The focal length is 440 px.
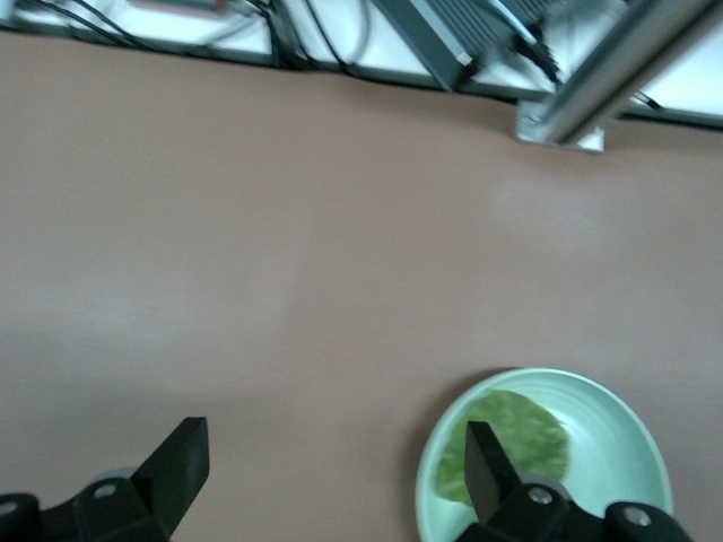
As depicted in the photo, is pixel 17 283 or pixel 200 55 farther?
pixel 200 55

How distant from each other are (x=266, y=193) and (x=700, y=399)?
417 millimetres

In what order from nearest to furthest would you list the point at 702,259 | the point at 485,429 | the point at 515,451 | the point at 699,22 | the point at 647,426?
1. the point at 485,429
2. the point at 699,22
3. the point at 515,451
4. the point at 647,426
5. the point at 702,259

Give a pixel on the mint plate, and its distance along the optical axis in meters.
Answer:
[616, 439], 0.353 meters

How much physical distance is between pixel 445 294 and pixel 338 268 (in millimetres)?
94

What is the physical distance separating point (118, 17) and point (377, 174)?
0.917 feet

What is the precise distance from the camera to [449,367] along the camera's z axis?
36.4 centimetres

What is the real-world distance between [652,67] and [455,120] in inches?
6.22

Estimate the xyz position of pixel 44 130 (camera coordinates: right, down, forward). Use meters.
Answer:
(-0.277, -0.126, 0.375)

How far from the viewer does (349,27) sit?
411mm

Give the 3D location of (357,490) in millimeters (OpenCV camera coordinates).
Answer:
(-6, 168, 342)

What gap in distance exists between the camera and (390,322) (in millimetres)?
367

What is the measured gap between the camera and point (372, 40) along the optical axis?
0.410m

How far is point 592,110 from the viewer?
343 millimetres

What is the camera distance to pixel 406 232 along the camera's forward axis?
1.255ft

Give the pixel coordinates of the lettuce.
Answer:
[513, 446]

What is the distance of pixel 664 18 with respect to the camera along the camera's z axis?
0.830ft

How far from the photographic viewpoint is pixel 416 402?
1.171 feet

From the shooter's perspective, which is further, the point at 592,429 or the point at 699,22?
the point at 592,429
